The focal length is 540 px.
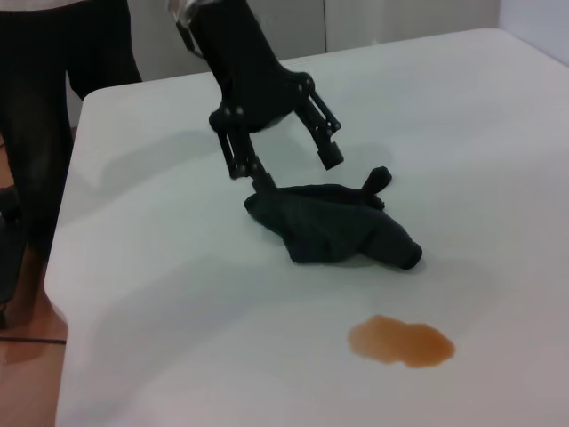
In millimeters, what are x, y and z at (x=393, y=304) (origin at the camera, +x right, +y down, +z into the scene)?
(71, 62, 372)

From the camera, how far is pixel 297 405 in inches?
12.45

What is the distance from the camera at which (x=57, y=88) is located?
1175 millimetres

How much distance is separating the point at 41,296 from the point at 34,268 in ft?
0.436

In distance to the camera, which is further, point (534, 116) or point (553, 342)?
point (534, 116)

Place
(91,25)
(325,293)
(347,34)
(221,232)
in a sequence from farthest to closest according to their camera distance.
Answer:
(347,34), (91,25), (221,232), (325,293)

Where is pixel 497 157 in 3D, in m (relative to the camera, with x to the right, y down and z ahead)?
(0.195, -0.054, 0.510)

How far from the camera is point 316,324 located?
0.365 meters

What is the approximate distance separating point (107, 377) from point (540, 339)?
10.81 inches

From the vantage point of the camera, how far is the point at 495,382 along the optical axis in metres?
0.318

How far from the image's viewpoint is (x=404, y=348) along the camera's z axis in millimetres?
342

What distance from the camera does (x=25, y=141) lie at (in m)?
1.209

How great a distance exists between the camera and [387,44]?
2.435 feet

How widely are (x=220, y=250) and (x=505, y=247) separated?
8.71 inches

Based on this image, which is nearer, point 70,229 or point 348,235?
point 348,235

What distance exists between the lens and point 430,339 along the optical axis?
1.137 ft

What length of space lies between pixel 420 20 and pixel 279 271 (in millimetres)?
972

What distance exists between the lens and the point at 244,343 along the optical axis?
0.358m

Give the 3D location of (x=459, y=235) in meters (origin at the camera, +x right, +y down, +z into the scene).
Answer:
(0.133, 0.016, 0.426)

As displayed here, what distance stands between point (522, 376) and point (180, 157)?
381mm

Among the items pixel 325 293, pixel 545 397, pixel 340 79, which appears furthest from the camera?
pixel 340 79

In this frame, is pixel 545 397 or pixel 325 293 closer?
pixel 545 397

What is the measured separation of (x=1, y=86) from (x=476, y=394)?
1.128 metres
